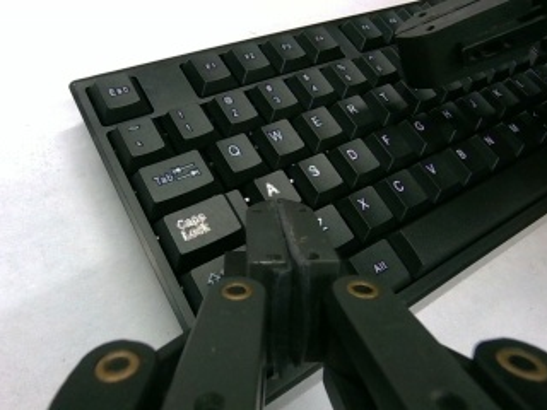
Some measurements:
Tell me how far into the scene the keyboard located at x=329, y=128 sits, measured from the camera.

5.8 inches

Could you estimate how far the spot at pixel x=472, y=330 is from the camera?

5.7 inches

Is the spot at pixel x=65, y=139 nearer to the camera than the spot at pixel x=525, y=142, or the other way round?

the spot at pixel x=65, y=139

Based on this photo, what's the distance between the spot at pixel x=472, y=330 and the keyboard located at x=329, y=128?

3.7 inches

